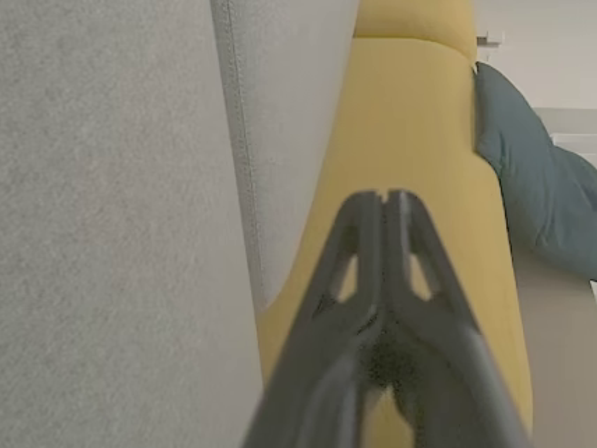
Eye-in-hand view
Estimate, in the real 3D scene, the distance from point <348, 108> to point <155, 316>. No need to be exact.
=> 1.1 m.
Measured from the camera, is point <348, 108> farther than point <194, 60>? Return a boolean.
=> True
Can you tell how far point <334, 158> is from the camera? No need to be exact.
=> 1.2 m.
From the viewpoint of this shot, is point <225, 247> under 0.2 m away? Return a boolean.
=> False
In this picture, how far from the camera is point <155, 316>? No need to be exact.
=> 0.3 m.
